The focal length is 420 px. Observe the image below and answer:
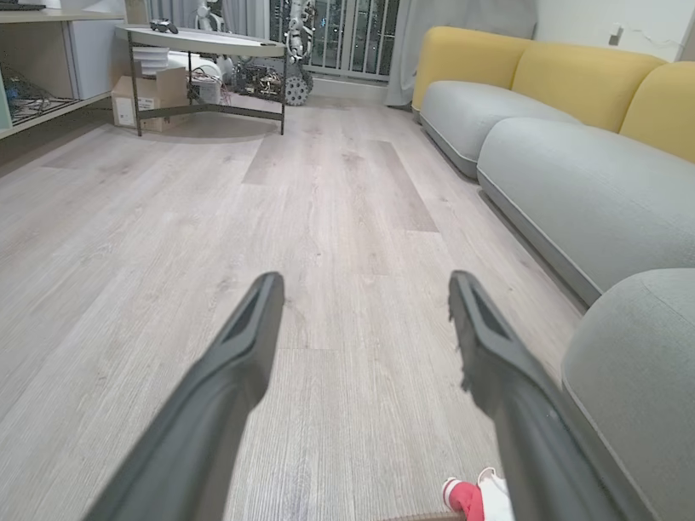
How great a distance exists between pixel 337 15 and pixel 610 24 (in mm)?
2136

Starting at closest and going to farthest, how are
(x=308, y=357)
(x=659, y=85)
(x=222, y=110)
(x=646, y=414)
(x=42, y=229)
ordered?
(x=646, y=414) < (x=308, y=357) < (x=42, y=229) < (x=659, y=85) < (x=222, y=110)

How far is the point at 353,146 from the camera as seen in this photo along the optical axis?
7.330 feet

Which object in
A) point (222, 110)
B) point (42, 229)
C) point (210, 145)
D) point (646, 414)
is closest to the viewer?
point (646, 414)

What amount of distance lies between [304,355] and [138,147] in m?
1.46

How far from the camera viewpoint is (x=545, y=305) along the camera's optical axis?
110.4cm

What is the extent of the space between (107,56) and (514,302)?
200.0cm

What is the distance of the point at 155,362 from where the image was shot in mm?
825

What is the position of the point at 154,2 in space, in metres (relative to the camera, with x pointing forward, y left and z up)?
(2.764, 1.311, 1.747)

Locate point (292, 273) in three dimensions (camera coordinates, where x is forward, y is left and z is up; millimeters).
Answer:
(1125, 145, -33)

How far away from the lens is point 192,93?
93.26 inches

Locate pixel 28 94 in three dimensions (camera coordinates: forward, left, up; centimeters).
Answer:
(162.1, 123.8, 64.3)

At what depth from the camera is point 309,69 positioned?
138.15 inches

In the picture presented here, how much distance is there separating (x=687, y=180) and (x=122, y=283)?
147.6cm

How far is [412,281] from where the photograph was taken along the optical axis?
114.6cm

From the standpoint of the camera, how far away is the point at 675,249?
0.80 m

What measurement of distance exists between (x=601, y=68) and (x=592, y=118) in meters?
0.24

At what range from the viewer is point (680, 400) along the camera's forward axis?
481 mm

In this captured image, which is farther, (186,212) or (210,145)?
(210,145)

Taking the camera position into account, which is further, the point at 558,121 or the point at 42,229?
the point at 558,121

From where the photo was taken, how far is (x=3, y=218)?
123.0 cm

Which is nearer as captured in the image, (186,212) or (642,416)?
(642,416)

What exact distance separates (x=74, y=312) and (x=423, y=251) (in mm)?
910
